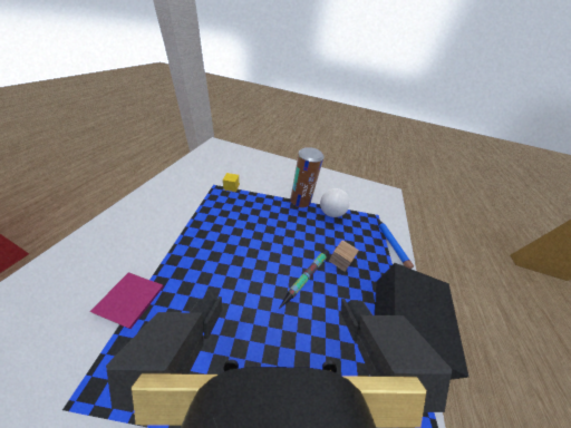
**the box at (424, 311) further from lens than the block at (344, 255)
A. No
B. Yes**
A

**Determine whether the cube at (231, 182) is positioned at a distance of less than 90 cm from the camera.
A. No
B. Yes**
B

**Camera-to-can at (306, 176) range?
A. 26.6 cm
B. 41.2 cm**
B

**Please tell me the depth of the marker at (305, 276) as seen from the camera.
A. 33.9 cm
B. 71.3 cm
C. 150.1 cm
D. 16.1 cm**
A

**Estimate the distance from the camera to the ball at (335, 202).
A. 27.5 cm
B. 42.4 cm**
B

